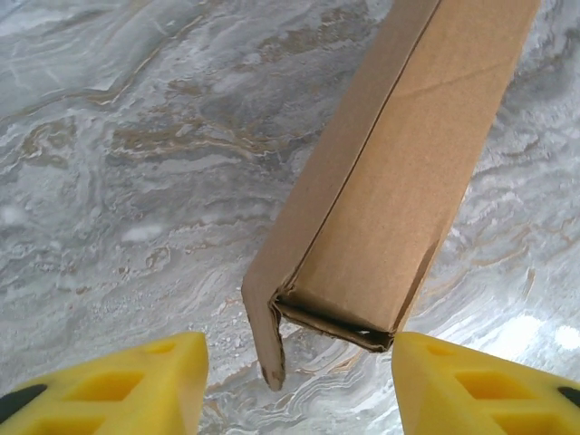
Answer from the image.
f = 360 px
The range from the camera to the point at (268, 201) is 30.3 cm.
The distance between the lens and the point at (270, 152) is 31.3 cm.
The z-distance from the camera to the point at (468, 291) is 28.9 cm.
Measured from the camera, the point at (562, 75) is 33.8 cm away.
The segment joining the point at (268, 201) and the point at (468, 291) has a length of 18.0 cm.
